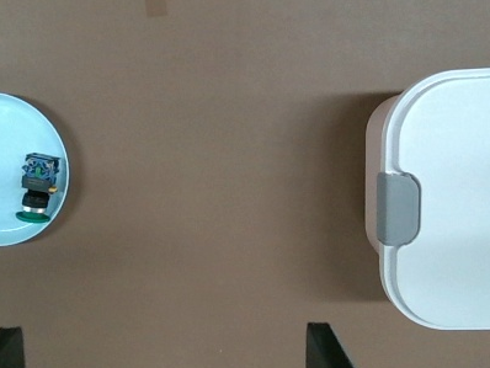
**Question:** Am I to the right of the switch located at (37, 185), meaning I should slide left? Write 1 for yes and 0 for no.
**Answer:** 1

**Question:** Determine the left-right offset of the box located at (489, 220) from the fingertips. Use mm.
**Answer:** Probably 267mm right.

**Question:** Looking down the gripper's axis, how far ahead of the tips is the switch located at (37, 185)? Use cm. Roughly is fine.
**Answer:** Roughly 38cm ahead of the tips.

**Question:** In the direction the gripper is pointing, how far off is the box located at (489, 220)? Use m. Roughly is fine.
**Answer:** 0.25m along the approach axis.

